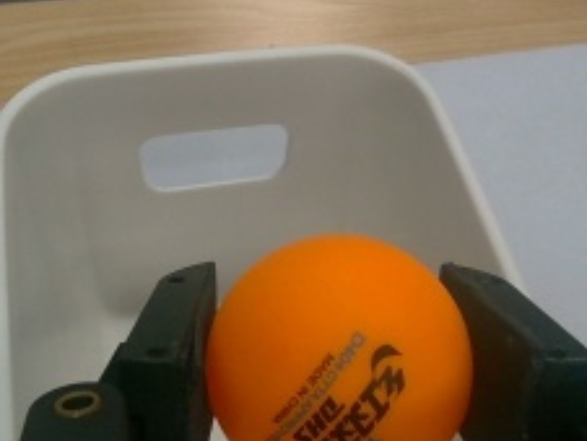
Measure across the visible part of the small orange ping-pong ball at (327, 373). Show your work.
Actual size: about 4.2 cm
Endpoints: (221, 427), (457, 308)
Size in the image = sqrt((457 - 221)^2 + (427 - 308)^2) = 264 px
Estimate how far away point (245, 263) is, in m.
0.195
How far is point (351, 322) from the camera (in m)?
0.083
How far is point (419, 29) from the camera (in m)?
0.324
